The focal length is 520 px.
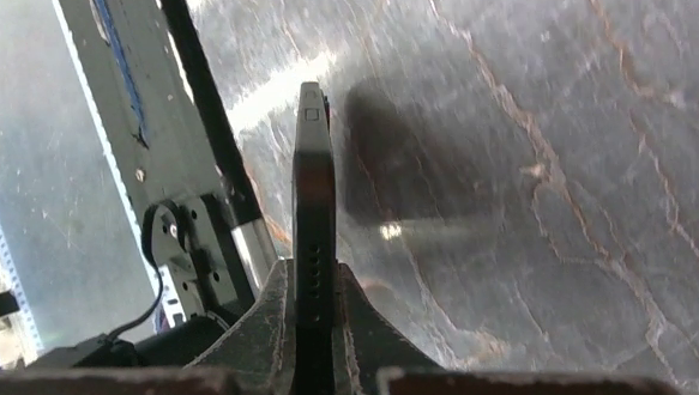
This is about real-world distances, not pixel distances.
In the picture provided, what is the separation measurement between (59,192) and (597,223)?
452 mm

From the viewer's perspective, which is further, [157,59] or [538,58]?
[157,59]

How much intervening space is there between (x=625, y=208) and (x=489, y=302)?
0.063 meters

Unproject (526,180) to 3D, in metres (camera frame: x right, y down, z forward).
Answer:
(0.062, -0.006, 0.185)

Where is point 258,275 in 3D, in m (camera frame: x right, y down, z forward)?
(-0.053, 0.046, 0.297)

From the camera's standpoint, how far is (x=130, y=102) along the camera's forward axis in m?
0.341

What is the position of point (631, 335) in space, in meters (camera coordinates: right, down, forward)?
(0.093, 0.046, 0.174)

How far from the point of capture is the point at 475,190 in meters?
0.199

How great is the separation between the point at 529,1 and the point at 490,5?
0.013m

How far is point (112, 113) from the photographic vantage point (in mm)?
362

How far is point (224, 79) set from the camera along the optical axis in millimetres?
280

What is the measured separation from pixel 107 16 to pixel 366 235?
0.792 feet

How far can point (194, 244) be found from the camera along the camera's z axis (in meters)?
0.323

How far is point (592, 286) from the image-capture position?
0.587 feet

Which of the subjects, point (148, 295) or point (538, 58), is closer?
point (538, 58)

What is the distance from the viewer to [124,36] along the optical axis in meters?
0.335

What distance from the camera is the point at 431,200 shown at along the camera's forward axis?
21.3 centimetres

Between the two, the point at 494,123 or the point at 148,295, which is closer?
the point at 494,123

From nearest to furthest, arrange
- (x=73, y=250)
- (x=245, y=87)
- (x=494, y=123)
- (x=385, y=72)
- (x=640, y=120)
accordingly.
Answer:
(x=640, y=120) < (x=494, y=123) < (x=385, y=72) < (x=245, y=87) < (x=73, y=250)

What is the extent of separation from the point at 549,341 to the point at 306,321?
13.0 centimetres

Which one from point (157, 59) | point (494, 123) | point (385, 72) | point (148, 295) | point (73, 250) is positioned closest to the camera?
point (494, 123)

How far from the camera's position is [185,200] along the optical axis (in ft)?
1.050

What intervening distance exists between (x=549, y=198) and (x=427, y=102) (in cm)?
5.8
